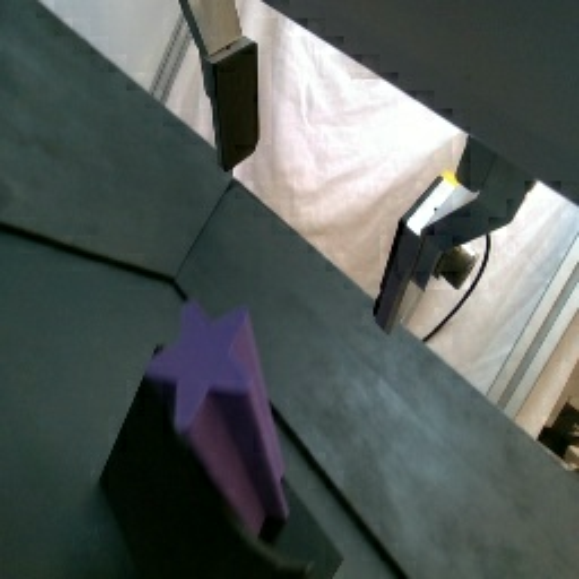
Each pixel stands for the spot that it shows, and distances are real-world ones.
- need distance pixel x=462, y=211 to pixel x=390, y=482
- 325 mm
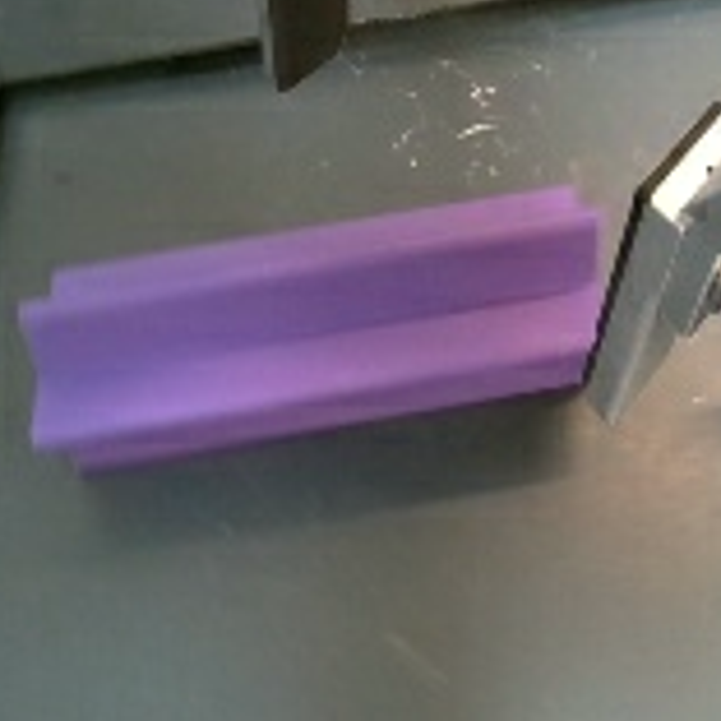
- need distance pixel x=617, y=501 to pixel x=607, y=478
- 6 mm
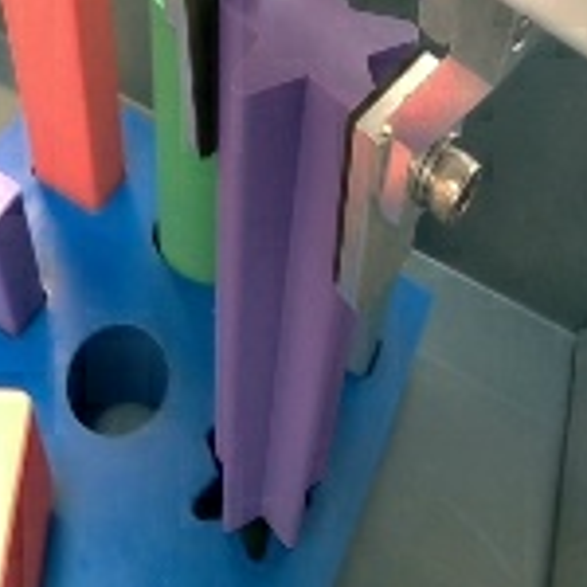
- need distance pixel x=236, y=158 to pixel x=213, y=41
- 24 mm
